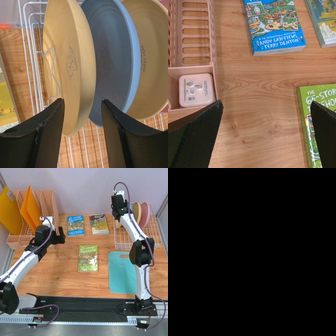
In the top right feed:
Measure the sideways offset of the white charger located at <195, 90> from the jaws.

left 12 cm

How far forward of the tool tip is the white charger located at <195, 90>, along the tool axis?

8 cm

